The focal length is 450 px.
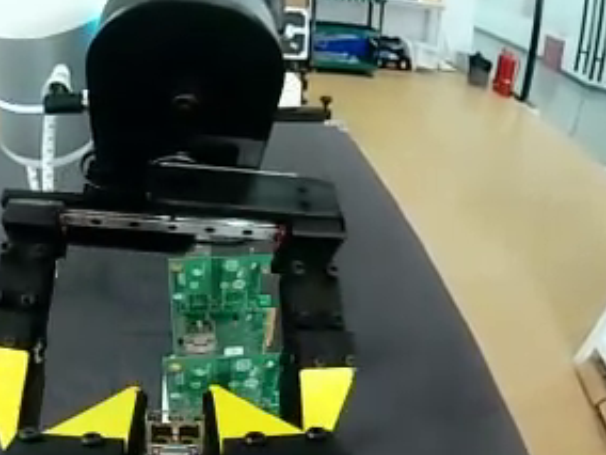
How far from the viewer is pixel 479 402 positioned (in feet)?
1.19

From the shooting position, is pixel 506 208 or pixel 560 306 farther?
pixel 506 208

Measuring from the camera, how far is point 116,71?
12.4 cm

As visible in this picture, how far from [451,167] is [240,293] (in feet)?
7.95

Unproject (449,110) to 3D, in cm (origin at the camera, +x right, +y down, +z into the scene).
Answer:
(118.3, -89.7, 335.2)

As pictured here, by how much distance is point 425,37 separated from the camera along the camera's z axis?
442.5 cm

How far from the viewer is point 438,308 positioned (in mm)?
459

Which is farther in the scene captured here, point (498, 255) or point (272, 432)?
point (498, 255)

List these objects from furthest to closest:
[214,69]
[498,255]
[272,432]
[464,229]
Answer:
[464,229] > [498,255] > [214,69] > [272,432]

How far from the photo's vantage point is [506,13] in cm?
402.6

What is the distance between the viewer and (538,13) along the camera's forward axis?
3.60m

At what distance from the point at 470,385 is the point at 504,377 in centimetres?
112.6

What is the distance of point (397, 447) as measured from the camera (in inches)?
12.73

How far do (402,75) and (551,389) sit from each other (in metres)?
3.30

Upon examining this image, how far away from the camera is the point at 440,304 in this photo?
1.530ft

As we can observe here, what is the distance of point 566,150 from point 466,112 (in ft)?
2.89

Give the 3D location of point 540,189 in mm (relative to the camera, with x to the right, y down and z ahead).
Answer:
(1453, -223, 2446)
